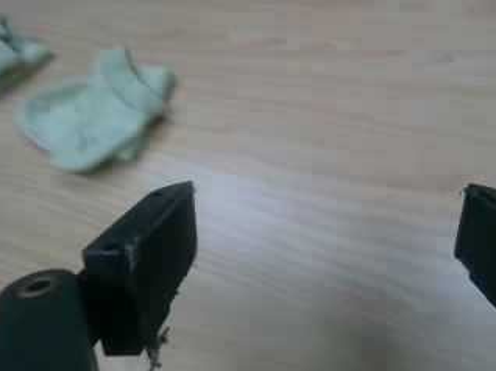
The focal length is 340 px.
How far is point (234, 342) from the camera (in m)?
0.14
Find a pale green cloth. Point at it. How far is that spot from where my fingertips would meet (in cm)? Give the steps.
Where the fingertips would meet: pixel (319, 206), depth ~ 11.2 cm
Pale green cloth: pixel (85, 117), depth ~ 22.2 cm
Ahead = object depth - fingertip depth = 22.2 - 11.2 = 11.0 cm
Right of the fingertips ~ -14.6 cm
Down from the fingertips ~ -5.2 cm
Straight-line distance = sqrt(ahead**2 + right**2 + down**2) = sqrt(11.0**2 + (-14.6)**2 + (-5.2)**2) = 19.0 cm
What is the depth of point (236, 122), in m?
0.22
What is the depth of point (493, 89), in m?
0.20
